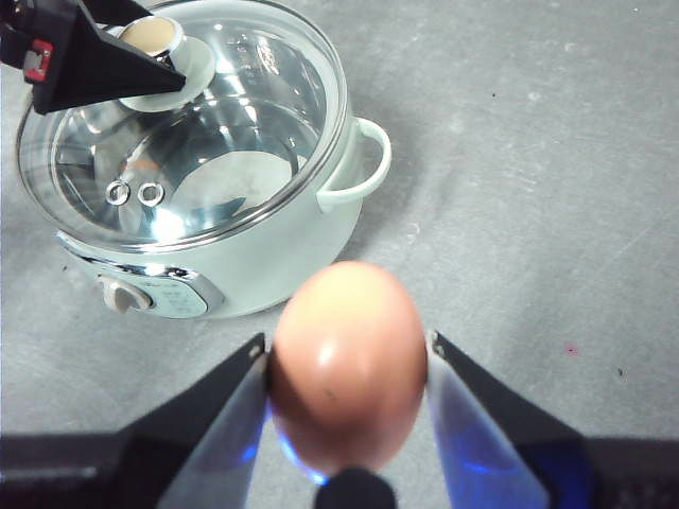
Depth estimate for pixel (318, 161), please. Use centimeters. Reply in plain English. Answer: The range from the camera to pixel (318, 161) is 32.6 centimeters.
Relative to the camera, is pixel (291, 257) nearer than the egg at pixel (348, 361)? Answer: no
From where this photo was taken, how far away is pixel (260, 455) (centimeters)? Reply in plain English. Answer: The z-distance from the camera to pixel (260, 455) is 35.9 centimeters.
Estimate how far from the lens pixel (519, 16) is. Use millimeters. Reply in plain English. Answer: Along the camera's viewing axis, pixel (519, 16) is 559 millimeters out.
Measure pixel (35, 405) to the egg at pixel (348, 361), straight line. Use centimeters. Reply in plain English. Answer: As the crow flies, pixel (35, 405) to the egg at pixel (348, 361) is 39.4 centimeters.
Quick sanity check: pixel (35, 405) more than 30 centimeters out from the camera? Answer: yes
